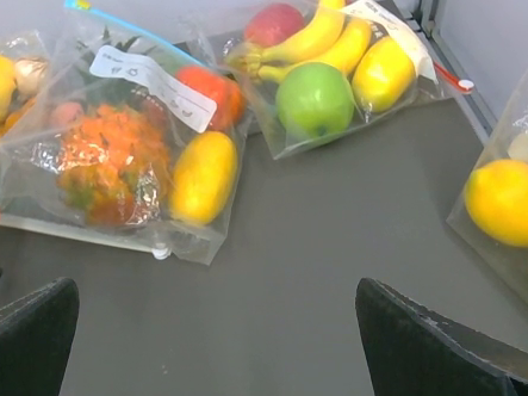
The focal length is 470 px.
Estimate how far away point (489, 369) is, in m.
0.079
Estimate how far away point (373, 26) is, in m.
0.519
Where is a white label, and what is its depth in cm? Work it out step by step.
Position in the image: (194, 109)
Edge pixels: (98, 53), (212, 116)
Size in the image = sqrt((212 - 98)^2 + (116 - 53)^2) = 130 px
Real size ≈ 11.9 cm
Distance from the camera = focal length * real size / size in the image = 470 * 11.9 / 130 = 43.0 cm
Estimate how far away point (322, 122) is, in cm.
45.9
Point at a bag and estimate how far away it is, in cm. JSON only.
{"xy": [125, 150], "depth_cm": 38.6}
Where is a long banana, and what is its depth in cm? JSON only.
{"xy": [351, 47], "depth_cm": 51.9}
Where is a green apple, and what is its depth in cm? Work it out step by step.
Position in the image: (314, 97)
Edge pixels: (277, 100), (354, 100)
Size in the image = 354 - 277 = 77 px
Real size ≈ 7.7 cm
Distance from the camera = focal length * real size / size in the image = 470 * 7.7 / 77 = 47.0 cm
